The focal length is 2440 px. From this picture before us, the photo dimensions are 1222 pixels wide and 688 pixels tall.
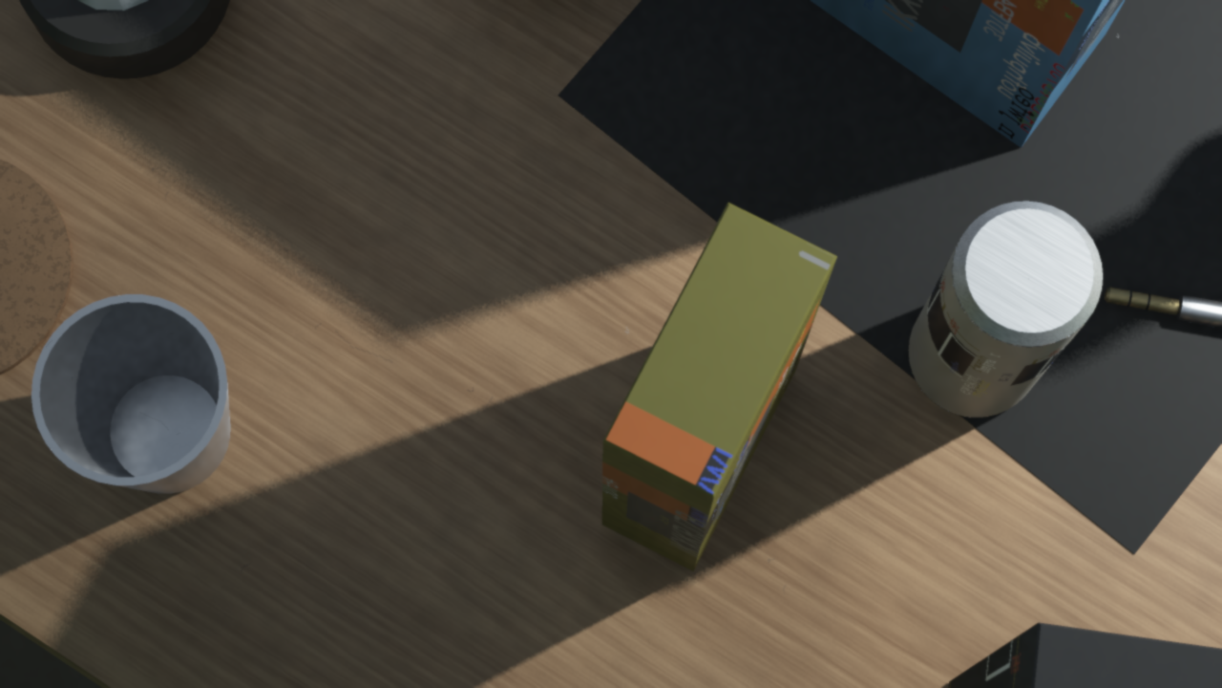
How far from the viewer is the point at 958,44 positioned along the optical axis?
3.150ft

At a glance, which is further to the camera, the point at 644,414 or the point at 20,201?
the point at 20,201

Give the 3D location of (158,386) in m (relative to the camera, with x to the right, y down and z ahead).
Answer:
(-0.182, 0.017, 0.981)

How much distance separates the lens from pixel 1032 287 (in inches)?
33.75

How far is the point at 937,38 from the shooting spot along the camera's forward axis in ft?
3.177

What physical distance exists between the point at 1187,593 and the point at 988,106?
21.1cm

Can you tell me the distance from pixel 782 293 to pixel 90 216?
0.332 m

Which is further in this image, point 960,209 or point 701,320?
point 960,209

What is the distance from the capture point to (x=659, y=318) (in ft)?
3.257

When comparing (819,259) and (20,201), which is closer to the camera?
(819,259)

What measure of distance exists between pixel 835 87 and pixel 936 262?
85mm

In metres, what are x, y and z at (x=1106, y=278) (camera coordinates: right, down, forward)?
(0.202, -0.027, 0.997)

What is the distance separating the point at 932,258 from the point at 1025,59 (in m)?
0.103

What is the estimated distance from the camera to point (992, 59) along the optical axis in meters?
0.951

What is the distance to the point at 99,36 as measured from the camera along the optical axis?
0.982 meters

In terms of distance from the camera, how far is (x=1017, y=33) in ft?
3.003

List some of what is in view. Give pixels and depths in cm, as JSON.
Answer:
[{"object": "can", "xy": [1004, 308], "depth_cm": 85.5}, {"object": "plug", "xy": [1170, 306], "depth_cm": 98.6}]

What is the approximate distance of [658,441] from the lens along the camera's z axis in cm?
80.0
